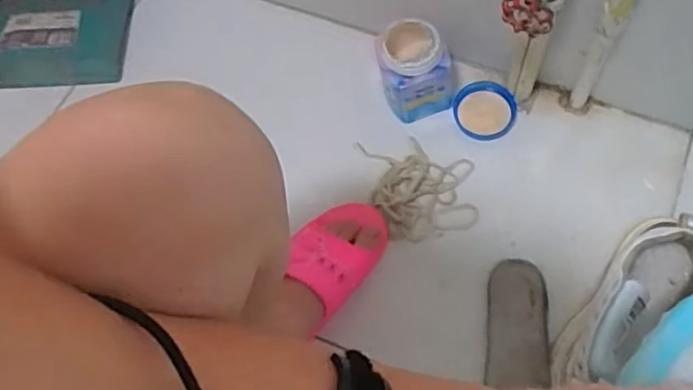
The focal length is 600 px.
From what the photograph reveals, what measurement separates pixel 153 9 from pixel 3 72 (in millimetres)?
206

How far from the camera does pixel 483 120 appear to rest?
0.763 meters

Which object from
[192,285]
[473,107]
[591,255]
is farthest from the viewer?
[473,107]

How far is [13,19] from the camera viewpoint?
865 millimetres

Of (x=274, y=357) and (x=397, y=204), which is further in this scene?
(x=397, y=204)

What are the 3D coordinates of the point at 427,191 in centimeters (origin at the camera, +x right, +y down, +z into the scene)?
(10.1, -0.5, 72.3)

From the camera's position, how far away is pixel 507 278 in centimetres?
66.3

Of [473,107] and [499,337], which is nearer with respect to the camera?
[499,337]

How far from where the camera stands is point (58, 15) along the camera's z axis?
0.869 metres

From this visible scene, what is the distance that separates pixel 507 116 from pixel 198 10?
0.466 meters

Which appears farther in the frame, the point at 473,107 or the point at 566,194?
the point at 473,107

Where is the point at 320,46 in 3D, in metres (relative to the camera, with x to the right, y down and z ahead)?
(-0.035, -0.213, 0.853)

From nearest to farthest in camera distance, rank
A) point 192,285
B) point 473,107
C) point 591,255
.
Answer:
point 192,285
point 591,255
point 473,107

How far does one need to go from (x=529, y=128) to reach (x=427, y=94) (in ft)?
0.460

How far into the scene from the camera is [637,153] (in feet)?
2.239

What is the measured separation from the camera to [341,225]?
28.26 inches

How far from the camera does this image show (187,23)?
2.920ft

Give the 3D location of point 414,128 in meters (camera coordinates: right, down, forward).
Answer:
(0.090, -0.086, 0.768)

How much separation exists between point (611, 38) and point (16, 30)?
77.2cm

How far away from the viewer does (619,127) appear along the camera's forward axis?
70.3 centimetres

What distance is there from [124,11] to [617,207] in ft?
2.361

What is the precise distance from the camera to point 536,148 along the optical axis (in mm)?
720

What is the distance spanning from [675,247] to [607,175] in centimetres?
11.5
